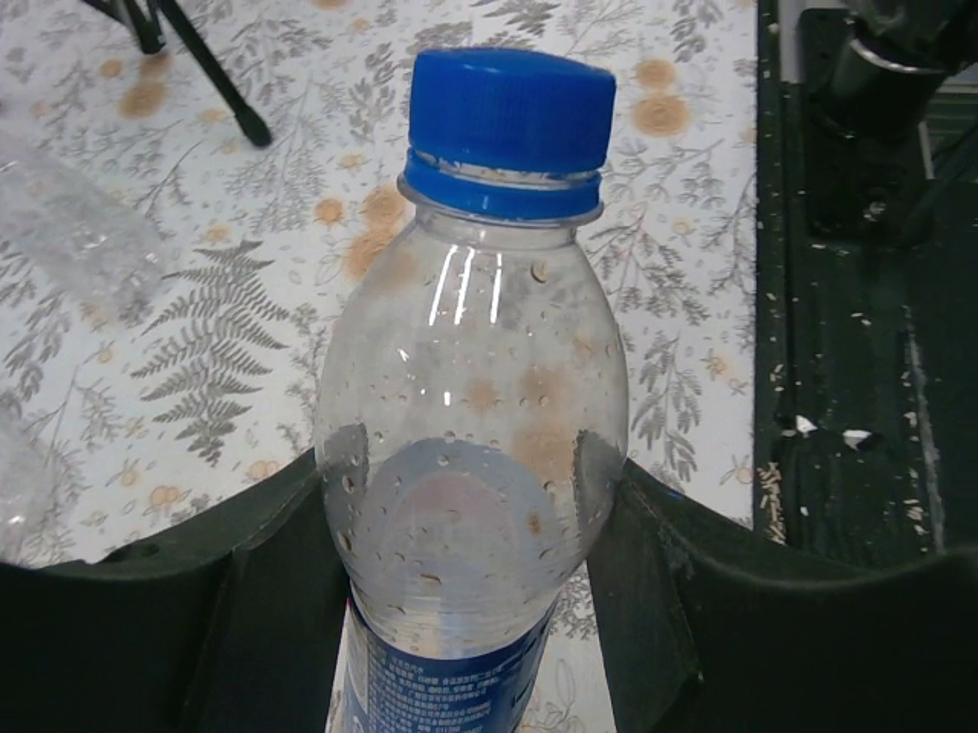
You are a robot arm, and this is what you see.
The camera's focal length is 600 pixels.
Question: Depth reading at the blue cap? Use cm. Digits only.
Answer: 7.7

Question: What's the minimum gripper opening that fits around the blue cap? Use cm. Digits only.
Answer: 2.8

